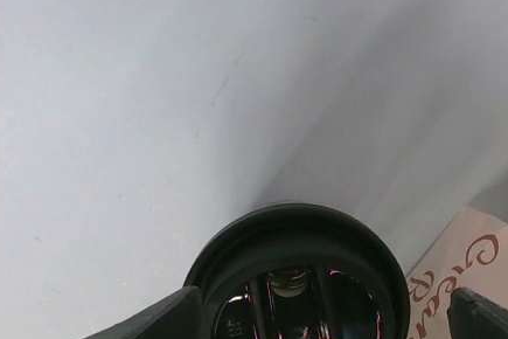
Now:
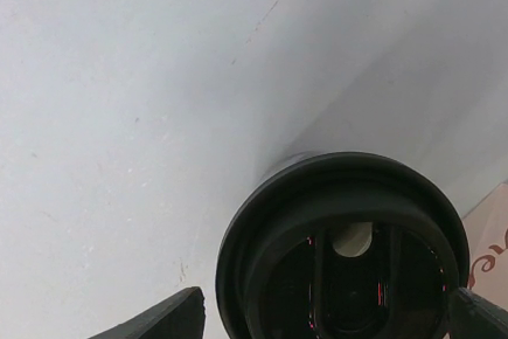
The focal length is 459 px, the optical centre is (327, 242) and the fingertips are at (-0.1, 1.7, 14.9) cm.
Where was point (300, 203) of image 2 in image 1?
[237, 258]
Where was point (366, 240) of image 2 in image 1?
[300, 281]
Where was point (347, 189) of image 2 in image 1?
[276, 240]
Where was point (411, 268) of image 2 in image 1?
[347, 301]
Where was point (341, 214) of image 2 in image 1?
[273, 261]
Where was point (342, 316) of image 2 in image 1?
out of view
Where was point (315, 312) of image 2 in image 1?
out of view
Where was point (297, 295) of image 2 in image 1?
[244, 334]
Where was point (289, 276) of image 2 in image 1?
[236, 322]
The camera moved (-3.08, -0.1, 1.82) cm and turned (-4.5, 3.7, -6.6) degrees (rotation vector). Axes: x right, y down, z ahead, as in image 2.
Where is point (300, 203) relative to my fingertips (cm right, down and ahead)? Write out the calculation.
In image 1: (237, 258)
Lens distortion: small
Corrected for the turn = (237, 258) rotated by (4.5, -3.7, 6.6) degrees = (207, 210)
Parallax in x = 207 - 300 = -93 px
Pixels from centre = 207 - 327 = -120 px
Depth = (focal length × move right - pixels from centre × move ahead) / parallax = (459 × (-3.08) - (-120) × 1.82) / (-93) = (-1413.72 - (-218.4)) / (-93) = -1195.32 / (-93) = 12.9 cm
Right of the camera = (x - centre x) × depth / focal length = (300 - 327) × 12.9 / 459 = -0.8 cm
Down from the camera = (y - centre y) × depth / focal length = (203 - 242) × 12.9 / 459 = -1.1 cm
Offset = (right, down, depth) - fingertips = (-0.8, -1.1, 12.9) - (-0.1, 1.7, 14.9) = (-0.7, -2.8, -2.0) cm
Between the fingers? no
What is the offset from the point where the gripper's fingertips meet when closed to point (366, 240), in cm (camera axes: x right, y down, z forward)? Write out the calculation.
In image 1: (300, 281)
Lens distortion: small
Corrected for the turn = (300, 281) rotated by (4.5, -3.7, 6.6) degrees = (268, 240)
Parallax in x = 268 - 366 = -98 px
Pixels from centre = 268 - 327 = -59 px
Depth = (focal length × move right - pixels from centre × move ahead) / parallax = (459 × (-3.08) - (-59) × 1.82) / (-98) = (-1413.72 - (-107.38)) / (-98) = -1306.34 / (-98) = 13.3 cm
Right of the camera = (x - centre x) × depth / focal length = (366 - 327) × 13.3 / 459 = 1.1 cm
Down from the camera = (y - centre y) × depth / focal length = (240 - 242) × 13.3 / 459 = -0.1 cm
Offset = (right, down, depth) - fingertips = (1.1, -0.1, 13.3) - (-0.1, 1.7, 14.9) = (1.2, -1.8, -1.6) cm
Between the fingers? no
